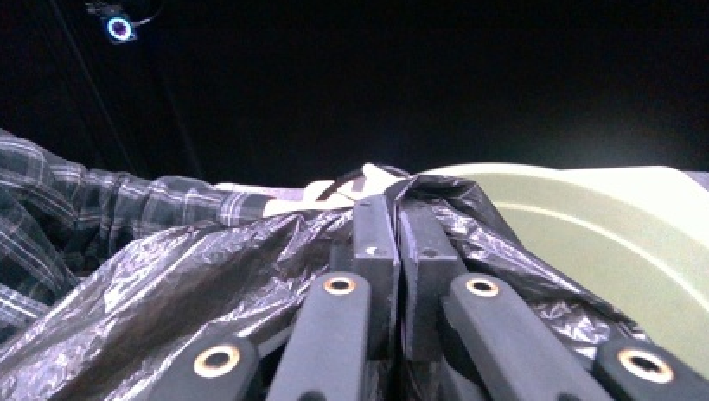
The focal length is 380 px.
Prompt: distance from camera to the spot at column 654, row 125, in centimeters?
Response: 120.8 centimeters

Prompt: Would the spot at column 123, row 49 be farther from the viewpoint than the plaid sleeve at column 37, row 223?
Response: yes

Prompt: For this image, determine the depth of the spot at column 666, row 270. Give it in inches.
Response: 9.0 inches

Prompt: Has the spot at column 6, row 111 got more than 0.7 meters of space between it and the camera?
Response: yes

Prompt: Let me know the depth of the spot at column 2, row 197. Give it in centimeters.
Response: 34.7 centimeters

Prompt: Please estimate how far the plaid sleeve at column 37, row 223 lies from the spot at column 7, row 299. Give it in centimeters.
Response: 9.3 centimeters

